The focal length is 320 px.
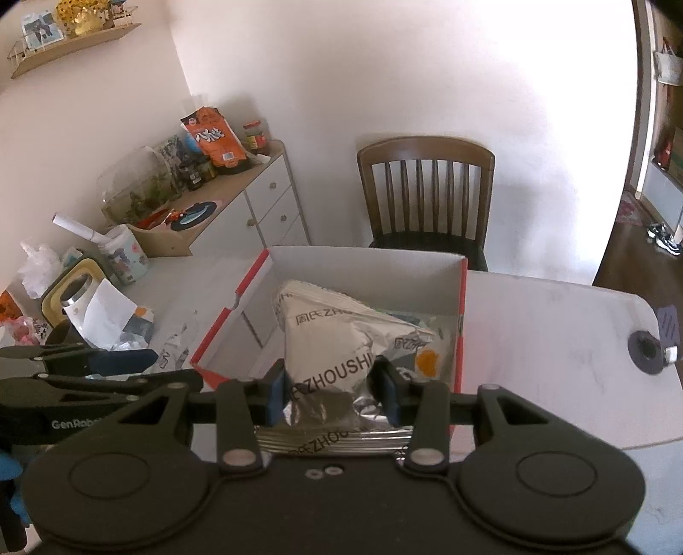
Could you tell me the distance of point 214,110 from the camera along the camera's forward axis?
2.595 feet

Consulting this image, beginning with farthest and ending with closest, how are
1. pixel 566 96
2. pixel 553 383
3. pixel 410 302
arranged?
1. pixel 566 96
2. pixel 410 302
3. pixel 553 383

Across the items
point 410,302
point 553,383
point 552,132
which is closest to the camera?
point 553,383

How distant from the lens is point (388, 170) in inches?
40.20

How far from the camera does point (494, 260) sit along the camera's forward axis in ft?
3.869

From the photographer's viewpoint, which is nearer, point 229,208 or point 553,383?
point 553,383

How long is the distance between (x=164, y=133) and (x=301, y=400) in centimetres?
117.9

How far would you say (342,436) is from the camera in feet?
0.379

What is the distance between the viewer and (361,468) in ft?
0.178

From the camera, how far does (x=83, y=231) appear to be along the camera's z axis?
1.801ft

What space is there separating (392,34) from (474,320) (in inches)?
33.88

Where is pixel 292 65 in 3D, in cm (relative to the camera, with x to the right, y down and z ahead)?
(-14.0, -75.3, 85.7)

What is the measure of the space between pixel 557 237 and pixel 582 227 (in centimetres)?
11.8

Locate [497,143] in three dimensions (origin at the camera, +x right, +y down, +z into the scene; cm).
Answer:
(53.1, -48.6, 85.9)

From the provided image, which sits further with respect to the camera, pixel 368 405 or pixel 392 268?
pixel 392 268

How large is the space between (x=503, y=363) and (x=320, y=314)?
0.326 metres

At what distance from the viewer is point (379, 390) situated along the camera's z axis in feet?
0.382

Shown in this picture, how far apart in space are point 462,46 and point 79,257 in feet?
3.785

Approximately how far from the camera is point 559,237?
1001 millimetres

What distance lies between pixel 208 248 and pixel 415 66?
2.656 feet

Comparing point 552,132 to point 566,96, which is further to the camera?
point 552,132

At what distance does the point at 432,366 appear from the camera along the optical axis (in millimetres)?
340

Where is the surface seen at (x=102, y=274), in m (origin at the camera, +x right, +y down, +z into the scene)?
(-0.520, -0.039, 0.574)
